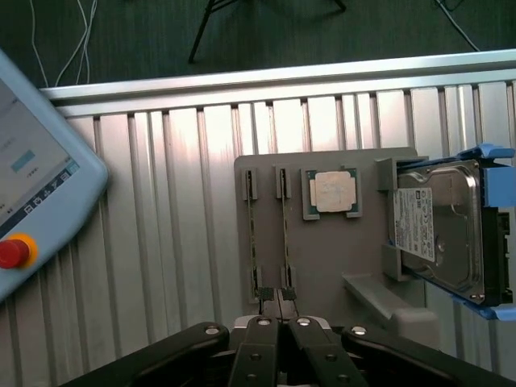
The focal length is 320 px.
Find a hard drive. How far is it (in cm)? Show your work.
Position in the image: (450, 235)
Opposite edges: (449, 162), (454, 293)
Apparent span = sqrt((454 - 449)^2 + (293 - 162)^2) = 131 px
Real span ≈ 10.0 cm
Distance from the camera = focal length * real span / apparent span = 320 * 10.0 / 131 = 24.4 cm
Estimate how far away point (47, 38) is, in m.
1.232
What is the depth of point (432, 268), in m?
0.263
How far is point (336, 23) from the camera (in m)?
1.192
